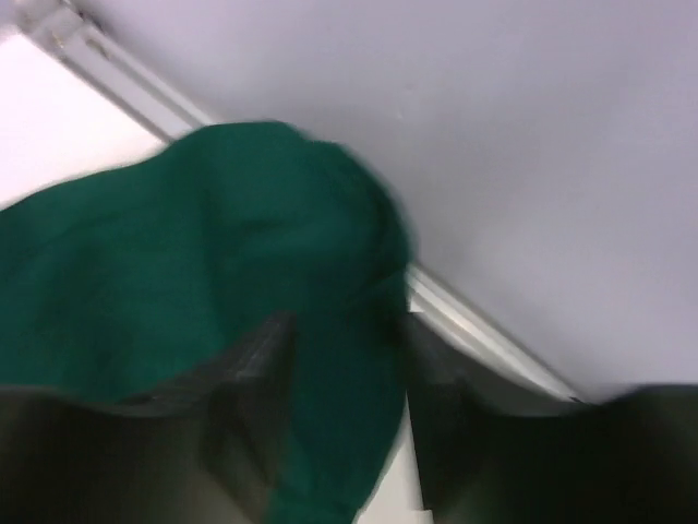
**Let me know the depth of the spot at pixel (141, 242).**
0.301 metres

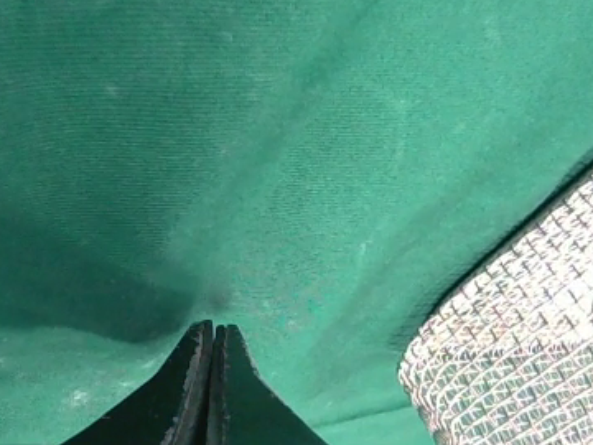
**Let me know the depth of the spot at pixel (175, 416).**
0.087 metres

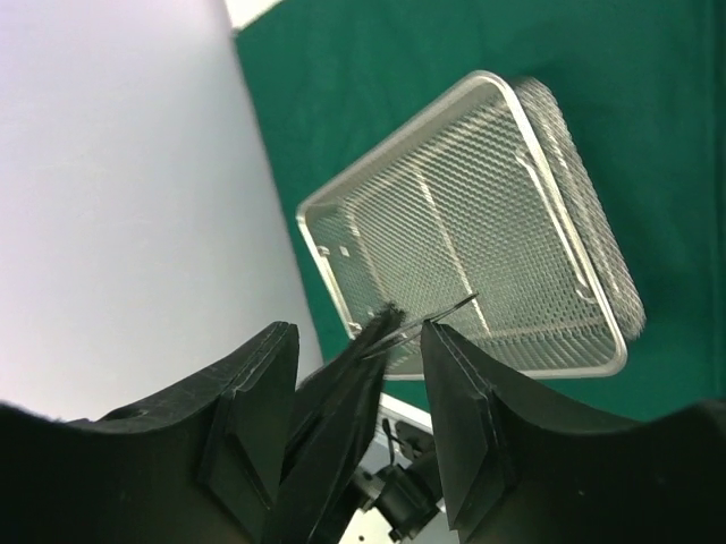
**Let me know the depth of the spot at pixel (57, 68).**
0.558 metres

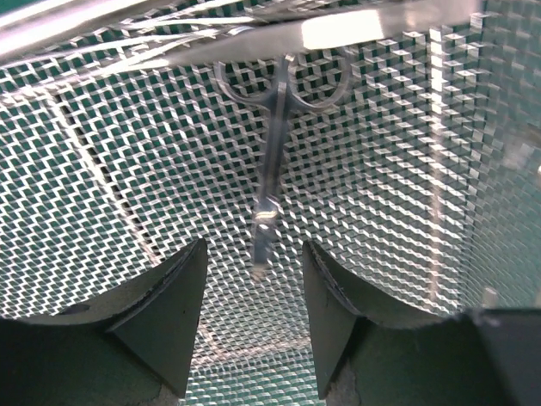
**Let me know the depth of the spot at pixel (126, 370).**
0.065 metres

